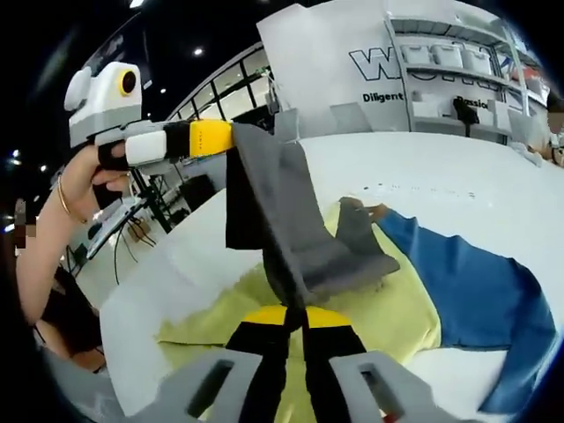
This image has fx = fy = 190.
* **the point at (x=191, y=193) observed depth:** 227.0 centimeters
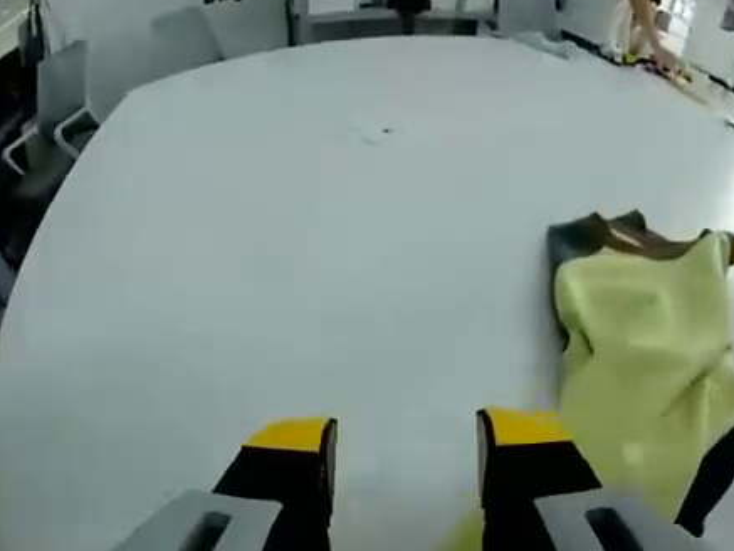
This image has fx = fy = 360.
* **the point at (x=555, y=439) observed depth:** 7.9 centimeters
